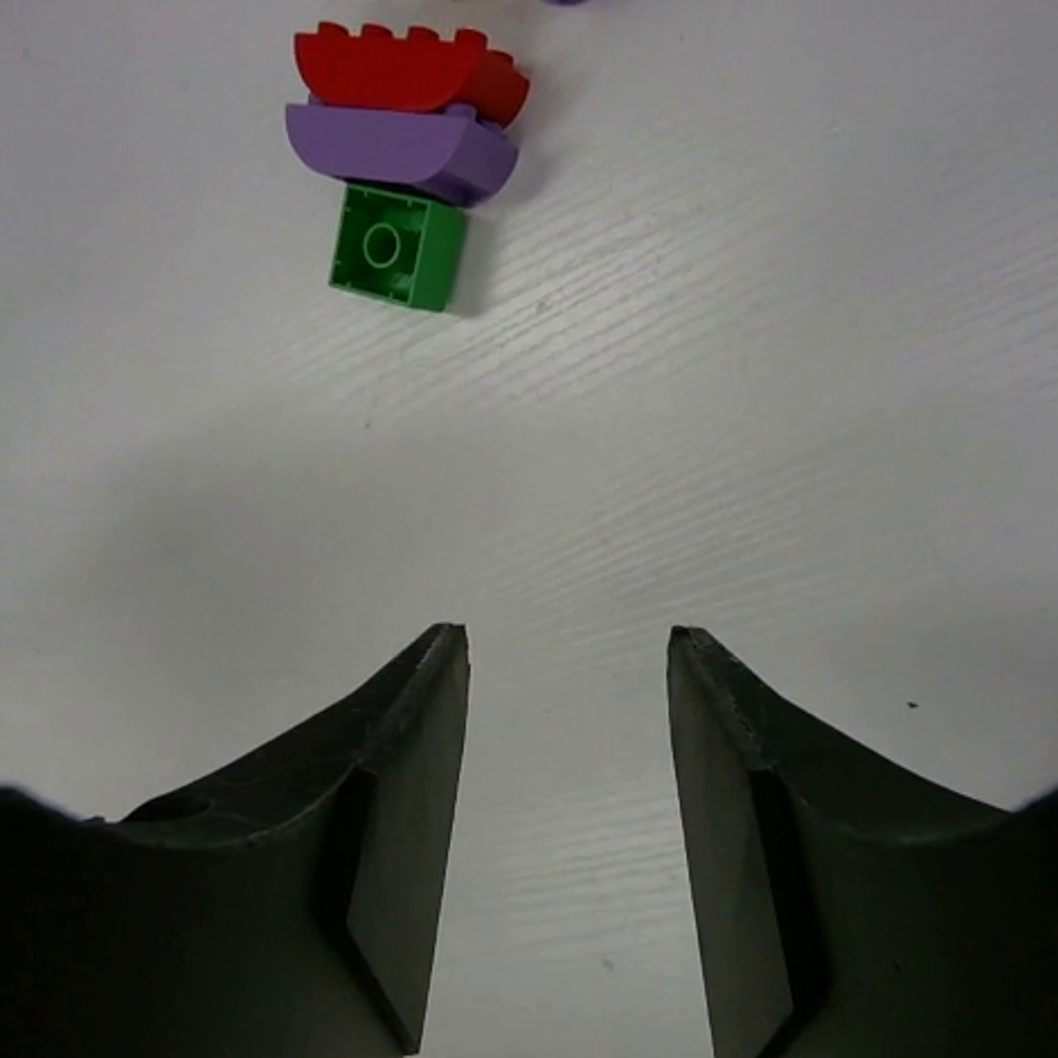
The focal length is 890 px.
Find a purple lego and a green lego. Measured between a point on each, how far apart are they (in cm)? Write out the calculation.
Purple lego: at (460, 158), depth ≈ 24.5 cm
Green lego: at (399, 241), depth ≈ 26.2 cm
Offset in the image plane ≈ 2.7 cm
Depth offset = 26.2 - 24.5 = 1.7 cm
Distance = √(offset in the image plane² + depth offset²) = √(2.7² + 1.7²) = 3.2 cm
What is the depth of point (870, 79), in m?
0.224
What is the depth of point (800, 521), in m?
0.245
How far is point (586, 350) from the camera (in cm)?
26.5
